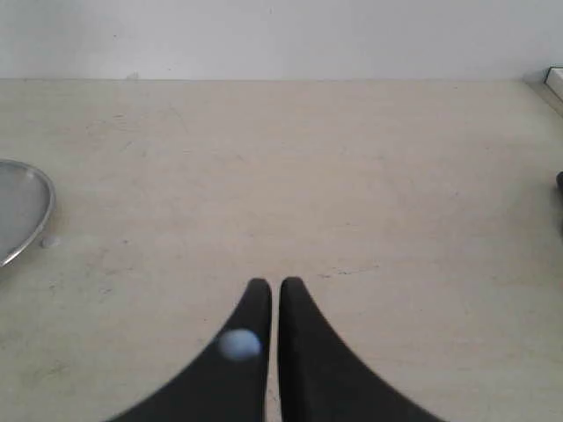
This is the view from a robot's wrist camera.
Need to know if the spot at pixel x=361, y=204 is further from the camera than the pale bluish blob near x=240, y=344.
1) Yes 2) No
1
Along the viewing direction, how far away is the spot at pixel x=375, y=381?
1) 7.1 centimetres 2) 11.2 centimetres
1
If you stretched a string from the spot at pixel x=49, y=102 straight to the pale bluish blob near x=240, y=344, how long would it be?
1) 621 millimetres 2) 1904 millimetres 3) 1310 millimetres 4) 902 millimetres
1
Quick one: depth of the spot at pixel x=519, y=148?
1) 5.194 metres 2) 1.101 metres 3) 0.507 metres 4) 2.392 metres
3
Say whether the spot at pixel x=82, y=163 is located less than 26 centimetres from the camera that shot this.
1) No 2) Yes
1
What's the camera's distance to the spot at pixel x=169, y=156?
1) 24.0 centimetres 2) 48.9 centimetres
2
